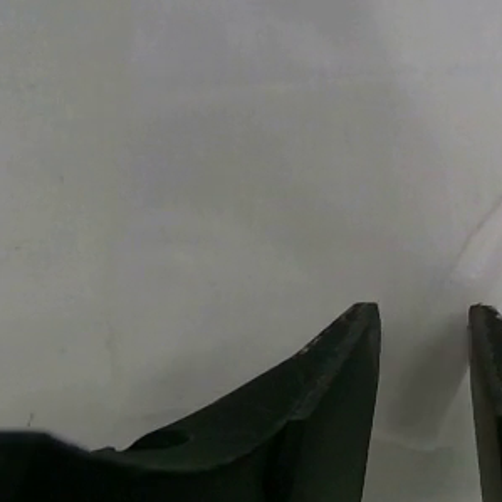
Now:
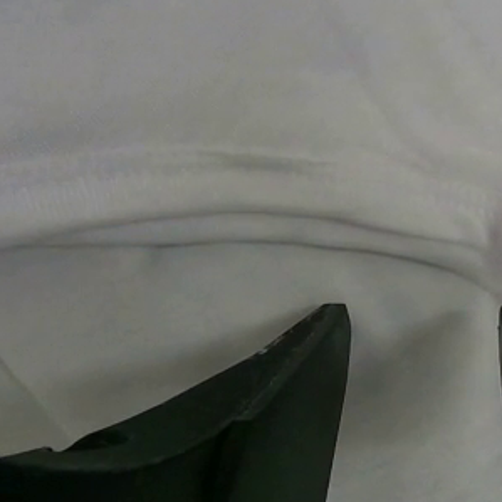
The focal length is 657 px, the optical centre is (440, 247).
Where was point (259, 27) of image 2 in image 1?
[176, 173]
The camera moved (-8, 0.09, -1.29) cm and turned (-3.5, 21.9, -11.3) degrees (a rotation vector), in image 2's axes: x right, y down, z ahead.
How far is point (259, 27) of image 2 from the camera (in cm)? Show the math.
In image 1: (176, 173)
Lens distortion: small
Corrected for the turn = (176, 173) rotated by (3.5, -21.9, 11.3) degrees = (-161, 10)
Disparity in x = -161 − 259 = -420 px
Pixels from centre = -161 − 440 = -601 px
Depth = (focal length × move right − pixels from centre × move ahead) ÷ disparity = (657 × (-8) − (-601) × (-1.29)) ÷ (-420) = (-5256 − 775.29) ÷ (-420) = -6031.29 ÷ (-420) = 14.4 cm
